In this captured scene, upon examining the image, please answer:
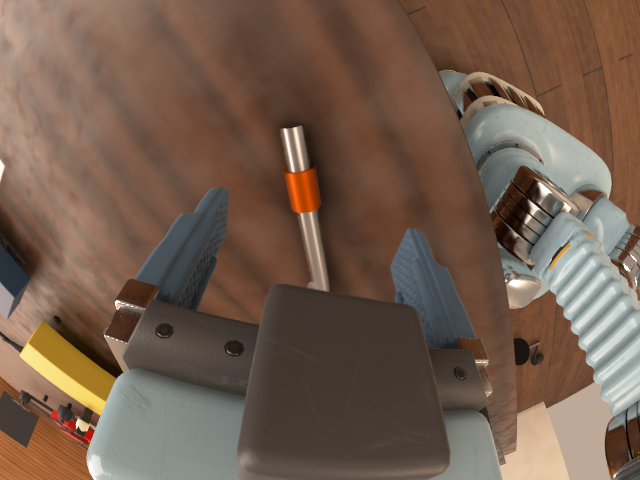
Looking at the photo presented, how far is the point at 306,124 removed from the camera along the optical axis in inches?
7.45

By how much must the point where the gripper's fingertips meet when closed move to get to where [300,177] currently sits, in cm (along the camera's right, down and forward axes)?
(-1.0, -3.6, 3.4)

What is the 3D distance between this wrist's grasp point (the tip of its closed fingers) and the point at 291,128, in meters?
0.068

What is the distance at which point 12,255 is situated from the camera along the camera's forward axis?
0.269 metres

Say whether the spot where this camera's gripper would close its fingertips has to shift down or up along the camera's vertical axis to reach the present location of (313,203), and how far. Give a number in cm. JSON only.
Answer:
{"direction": "up", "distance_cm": 2.0}

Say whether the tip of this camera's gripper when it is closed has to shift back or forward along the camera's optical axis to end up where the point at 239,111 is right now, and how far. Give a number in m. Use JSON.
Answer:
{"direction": "forward", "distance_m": 0.025}

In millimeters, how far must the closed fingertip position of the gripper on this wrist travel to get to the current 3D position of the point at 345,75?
102

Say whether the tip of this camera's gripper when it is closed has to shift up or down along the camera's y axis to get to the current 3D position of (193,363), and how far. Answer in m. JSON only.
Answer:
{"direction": "down", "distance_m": 0.033}

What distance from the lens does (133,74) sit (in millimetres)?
162

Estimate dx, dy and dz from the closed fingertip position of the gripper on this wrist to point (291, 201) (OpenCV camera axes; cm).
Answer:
(-1.8, -2.2, 4.9)

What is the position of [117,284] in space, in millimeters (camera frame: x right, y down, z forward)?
(-232, 51, 284)

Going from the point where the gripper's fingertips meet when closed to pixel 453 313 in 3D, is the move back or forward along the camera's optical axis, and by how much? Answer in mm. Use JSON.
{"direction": "back", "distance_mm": 53}

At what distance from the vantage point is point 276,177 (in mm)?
212

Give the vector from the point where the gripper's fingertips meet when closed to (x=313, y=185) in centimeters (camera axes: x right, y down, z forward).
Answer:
(-0.2, -3.2, 4.1)

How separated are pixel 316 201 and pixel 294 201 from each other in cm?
1.5

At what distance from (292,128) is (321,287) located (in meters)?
0.135

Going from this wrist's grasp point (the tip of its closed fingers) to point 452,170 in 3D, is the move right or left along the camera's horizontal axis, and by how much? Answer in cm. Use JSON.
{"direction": "right", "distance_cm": 10.2}

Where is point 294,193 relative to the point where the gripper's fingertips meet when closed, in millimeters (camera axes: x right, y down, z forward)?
(-15, -26, 42)

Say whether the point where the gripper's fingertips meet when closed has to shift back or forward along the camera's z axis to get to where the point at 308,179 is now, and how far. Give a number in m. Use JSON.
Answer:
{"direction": "forward", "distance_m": 0.037}

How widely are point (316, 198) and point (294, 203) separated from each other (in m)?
0.016
